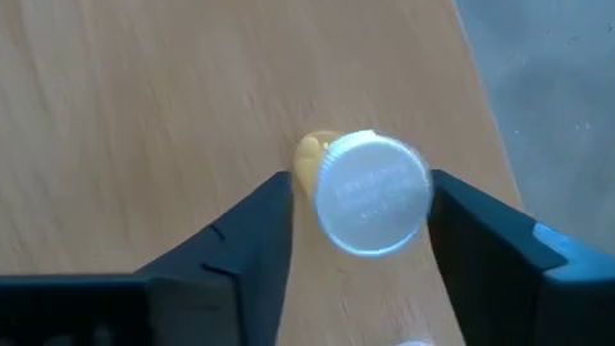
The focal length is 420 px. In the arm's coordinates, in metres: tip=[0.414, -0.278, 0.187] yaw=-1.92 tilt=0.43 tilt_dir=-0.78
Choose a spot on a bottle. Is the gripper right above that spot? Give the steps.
Bottle: pixel (361, 173)
Spot straight below the gripper: (366, 186)
Error right in the picture ≈ -0.007 m
Error up in the picture ≈ 0.005 m
Picture right, in the arm's axes = (cos(yaw), sin(yaw)) = (cos(-1.92), sin(-1.92)) = (-0.342, -0.940)
Picture up, in the arm's axes = (-sin(yaw), cos(yaw)) = (0.940, -0.342)
Move = error right × picture right + error up × picture up = -0.007 × (-0.342, -0.940) + 0.005 × (0.940, -0.342) = (0.007, 0.005) m
Goal = tip + move = (0.414, -0.278) + (0.007, 0.005) = (0.421, -0.273) m
Distance to move = √(0.007² + 0.005²) = 0.009 m
Lined up (within 0.02 m)? 0.009 < 0.02, so yes
